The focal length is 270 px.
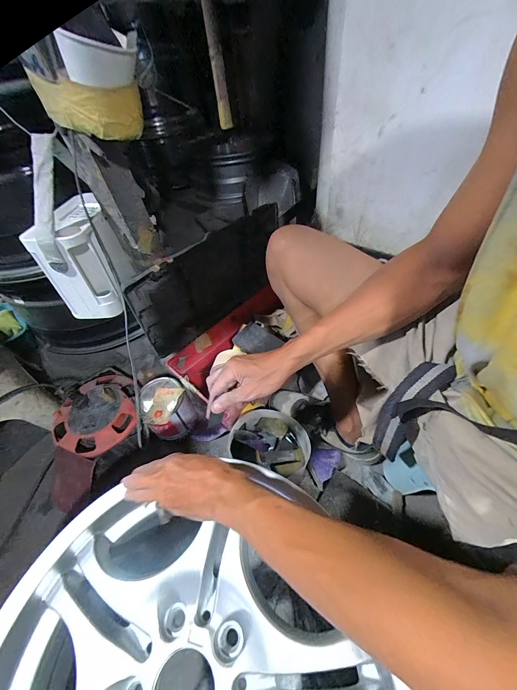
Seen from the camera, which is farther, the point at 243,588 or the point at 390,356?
the point at 390,356

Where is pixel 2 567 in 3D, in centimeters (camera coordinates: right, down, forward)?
(-49.2, 42.6, 52.1)

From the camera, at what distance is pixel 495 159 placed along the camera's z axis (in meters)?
0.227

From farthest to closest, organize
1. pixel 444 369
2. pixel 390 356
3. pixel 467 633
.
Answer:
1. pixel 390 356
2. pixel 444 369
3. pixel 467 633

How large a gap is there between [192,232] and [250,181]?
0.303 metres

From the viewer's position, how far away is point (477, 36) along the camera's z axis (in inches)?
11.69

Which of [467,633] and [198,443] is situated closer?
[467,633]

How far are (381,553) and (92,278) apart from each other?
0.553 m

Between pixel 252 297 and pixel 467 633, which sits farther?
pixel 252 297

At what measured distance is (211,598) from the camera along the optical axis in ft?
1.128

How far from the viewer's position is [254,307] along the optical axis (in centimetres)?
74.6

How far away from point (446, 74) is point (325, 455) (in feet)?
2.101

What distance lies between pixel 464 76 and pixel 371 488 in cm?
64.7

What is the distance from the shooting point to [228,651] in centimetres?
31.3

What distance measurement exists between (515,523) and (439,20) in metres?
0.537

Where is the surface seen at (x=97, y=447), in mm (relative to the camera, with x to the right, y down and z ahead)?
(-339, 215, 573)

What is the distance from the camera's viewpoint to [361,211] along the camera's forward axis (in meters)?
0.518

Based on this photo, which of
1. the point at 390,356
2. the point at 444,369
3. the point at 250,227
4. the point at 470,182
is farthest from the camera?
the point at 250,227

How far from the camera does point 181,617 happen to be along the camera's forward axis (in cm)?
34.4

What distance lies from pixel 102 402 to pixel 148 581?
1.295ft

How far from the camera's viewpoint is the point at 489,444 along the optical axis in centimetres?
25.8

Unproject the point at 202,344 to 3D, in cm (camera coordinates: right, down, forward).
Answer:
(-13.7, -0.2, 66.1)

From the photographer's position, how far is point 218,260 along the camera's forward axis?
59.8 centimetres
